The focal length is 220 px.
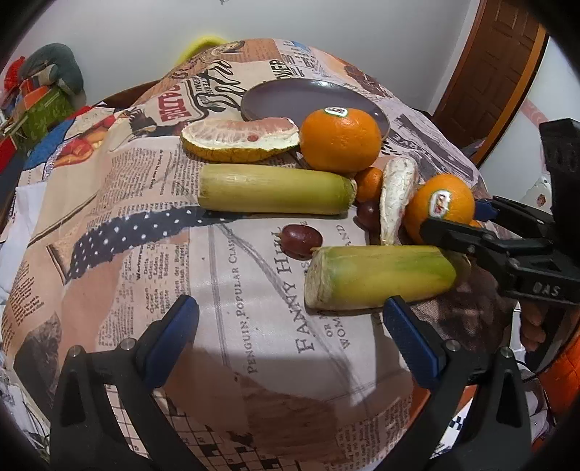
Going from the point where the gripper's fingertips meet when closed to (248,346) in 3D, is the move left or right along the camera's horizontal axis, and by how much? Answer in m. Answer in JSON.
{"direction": "left", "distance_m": 0.022}

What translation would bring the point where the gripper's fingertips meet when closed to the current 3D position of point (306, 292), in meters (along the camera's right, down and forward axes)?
(0.009, -0.002, -0.009)

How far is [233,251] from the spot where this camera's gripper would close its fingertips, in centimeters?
4.3

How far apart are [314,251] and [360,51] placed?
179.9cm

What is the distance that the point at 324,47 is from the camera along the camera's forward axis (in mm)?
1122

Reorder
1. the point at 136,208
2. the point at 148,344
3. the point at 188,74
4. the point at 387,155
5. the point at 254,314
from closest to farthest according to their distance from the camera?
the point at 148,344 < the point at 254,314 < the point at 136,208 < the point at 387,155 < the point at 188,74

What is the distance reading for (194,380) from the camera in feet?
0.29

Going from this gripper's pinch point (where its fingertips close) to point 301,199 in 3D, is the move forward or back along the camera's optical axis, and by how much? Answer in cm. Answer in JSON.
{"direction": "forward", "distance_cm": 2.2}

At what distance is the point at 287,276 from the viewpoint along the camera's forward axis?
0.13 metres

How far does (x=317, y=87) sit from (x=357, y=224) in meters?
0.26

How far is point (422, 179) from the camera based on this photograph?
8.46 inches

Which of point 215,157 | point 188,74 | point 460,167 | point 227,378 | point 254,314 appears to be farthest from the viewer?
point 188,74

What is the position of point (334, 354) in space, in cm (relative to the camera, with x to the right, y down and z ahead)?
(2.4, 6.5, 10.5)

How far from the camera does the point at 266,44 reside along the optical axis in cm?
44.4

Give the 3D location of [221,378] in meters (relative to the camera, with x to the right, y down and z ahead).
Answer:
(-0.035, 0.073, 0.091)

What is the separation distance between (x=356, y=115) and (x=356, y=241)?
9.3 cm

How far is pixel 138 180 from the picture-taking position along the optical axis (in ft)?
0.52

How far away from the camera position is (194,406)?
80 mm

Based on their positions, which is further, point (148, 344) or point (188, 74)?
point (188, 74)

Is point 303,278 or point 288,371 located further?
point 303,278

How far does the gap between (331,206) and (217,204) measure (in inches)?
3.15

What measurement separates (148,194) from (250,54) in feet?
1.60

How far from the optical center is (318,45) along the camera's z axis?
1.10m

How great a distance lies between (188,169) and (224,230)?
8.0 cm

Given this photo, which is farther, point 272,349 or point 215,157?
point 215,157

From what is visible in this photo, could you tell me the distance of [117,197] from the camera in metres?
0.14

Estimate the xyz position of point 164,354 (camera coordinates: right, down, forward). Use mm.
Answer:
(-49, 47, 68)
